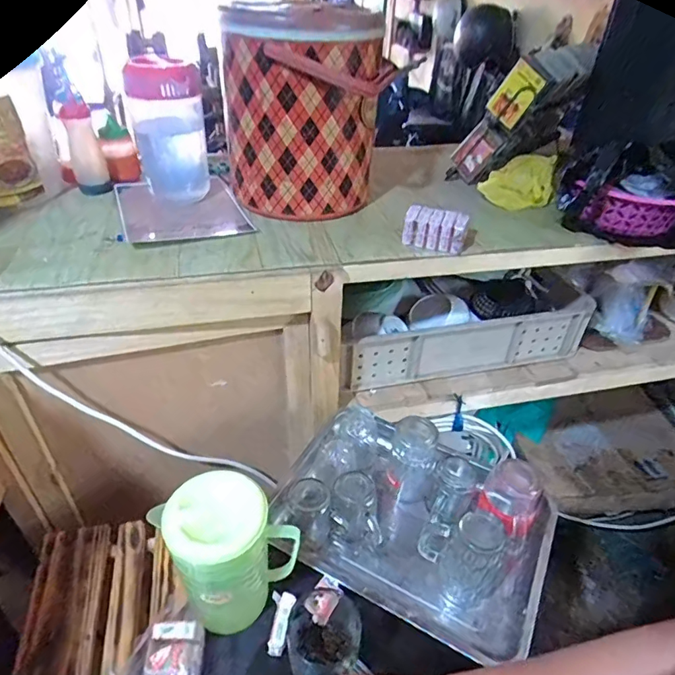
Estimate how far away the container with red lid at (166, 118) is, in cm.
91.4
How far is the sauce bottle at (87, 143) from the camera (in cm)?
93.8
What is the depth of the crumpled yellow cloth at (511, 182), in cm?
100.8
